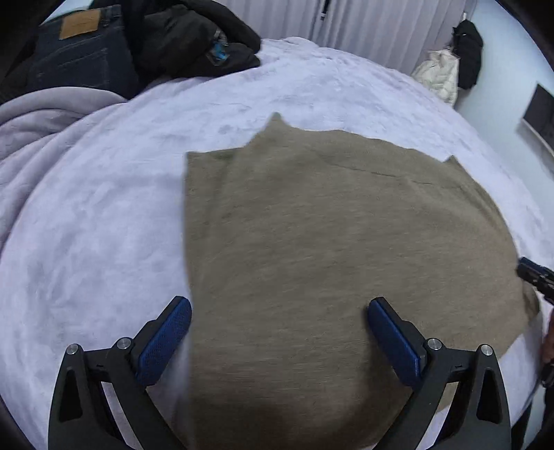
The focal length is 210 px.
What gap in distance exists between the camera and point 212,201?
139 mm

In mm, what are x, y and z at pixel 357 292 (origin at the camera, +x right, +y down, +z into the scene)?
(47, 34, 120)

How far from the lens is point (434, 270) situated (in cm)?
13.8

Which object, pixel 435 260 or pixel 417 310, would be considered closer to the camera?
pixel 417 310

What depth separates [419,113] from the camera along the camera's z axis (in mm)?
403

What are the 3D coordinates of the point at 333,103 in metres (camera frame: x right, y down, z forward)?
(0.091, -0.222, 0.298)

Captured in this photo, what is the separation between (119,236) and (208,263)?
76 millimetres

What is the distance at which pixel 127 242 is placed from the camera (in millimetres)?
121

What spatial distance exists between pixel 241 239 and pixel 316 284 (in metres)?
0.052

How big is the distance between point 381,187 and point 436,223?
0.223 feet

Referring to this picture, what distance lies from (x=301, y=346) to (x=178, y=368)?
0.214 ft

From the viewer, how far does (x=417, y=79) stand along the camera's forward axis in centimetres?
121.3

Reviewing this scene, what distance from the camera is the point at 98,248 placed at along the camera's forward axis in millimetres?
113

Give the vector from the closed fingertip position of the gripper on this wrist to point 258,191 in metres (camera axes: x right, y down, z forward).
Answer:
(-0.015, -0.068, 0.023)

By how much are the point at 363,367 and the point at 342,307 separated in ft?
0.124

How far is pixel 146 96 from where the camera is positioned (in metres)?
0.266

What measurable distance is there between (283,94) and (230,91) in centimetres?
9.2

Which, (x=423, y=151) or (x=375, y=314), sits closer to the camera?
(x=375, y=314)

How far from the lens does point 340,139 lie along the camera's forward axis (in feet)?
0.722

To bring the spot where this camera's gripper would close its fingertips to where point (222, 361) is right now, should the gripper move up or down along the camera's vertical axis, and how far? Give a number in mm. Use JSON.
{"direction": "down", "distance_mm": 27}

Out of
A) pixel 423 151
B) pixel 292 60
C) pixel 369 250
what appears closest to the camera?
pixel 369 250

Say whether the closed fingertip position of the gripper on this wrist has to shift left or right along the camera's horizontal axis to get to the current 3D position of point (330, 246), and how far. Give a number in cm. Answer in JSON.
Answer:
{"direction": "right", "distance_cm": 3.3}

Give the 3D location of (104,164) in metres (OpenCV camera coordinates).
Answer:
(-0.181, -0.074, 0.158)

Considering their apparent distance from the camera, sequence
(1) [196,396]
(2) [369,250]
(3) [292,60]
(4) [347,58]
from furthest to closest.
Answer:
(4) [347,58] → (3) [292,60] → (2) [369,250] → (1) [196,396]

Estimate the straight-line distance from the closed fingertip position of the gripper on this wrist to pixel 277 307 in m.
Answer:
0.022

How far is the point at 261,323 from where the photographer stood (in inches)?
4.06

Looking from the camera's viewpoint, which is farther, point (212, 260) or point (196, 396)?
point (212, 260)
